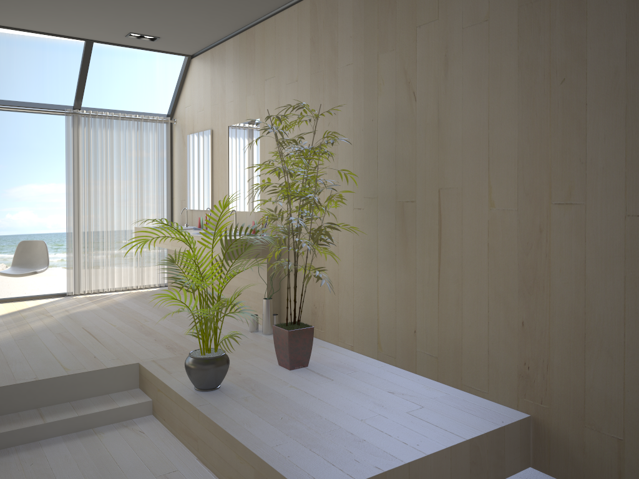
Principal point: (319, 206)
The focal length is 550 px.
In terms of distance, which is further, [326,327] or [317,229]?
[326,327]

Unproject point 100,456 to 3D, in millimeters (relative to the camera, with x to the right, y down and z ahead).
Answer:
(-1164, 1334, 2940)

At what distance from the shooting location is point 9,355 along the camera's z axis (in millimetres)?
3917

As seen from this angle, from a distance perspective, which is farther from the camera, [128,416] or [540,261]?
[128,416]

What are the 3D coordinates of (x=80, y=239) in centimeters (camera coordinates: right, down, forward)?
(-271, 38, 625)

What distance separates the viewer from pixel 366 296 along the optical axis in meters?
3.88

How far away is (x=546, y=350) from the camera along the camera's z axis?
275 centimetres

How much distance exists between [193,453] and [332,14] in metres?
3.12

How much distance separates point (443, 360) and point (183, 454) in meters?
1.56

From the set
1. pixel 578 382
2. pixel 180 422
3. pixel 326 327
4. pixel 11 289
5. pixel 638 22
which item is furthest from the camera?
pixel 11 289

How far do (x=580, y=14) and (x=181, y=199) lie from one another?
509 cm

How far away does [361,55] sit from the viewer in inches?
153

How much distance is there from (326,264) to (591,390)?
2133 millimetres

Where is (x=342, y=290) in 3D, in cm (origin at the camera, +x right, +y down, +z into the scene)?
(17, 63, 410)

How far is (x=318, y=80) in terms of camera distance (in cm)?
433

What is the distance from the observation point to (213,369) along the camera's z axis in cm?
311

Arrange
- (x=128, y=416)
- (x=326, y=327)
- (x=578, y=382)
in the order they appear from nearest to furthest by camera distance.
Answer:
(x=578, y=382)
(x=128, y=416)
(x=326, y=327)

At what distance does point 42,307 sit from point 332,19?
4.06 meters

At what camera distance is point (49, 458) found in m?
2.92

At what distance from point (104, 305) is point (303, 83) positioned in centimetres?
315

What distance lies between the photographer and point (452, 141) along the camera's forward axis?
323 centimetres

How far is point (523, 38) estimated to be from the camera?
2838 millimetres

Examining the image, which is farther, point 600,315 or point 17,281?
point 17,281
